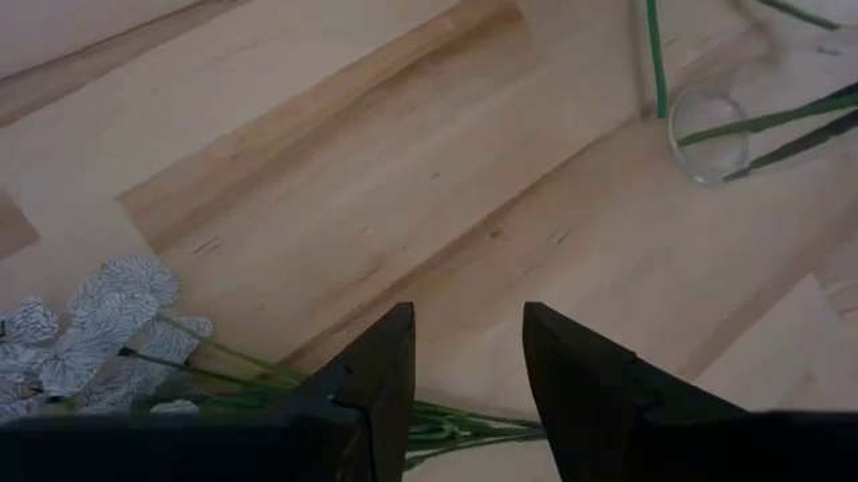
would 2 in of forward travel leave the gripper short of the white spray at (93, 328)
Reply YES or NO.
NO.
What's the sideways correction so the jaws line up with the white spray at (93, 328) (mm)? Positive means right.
-125
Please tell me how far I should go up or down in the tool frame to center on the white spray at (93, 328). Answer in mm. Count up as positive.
-21
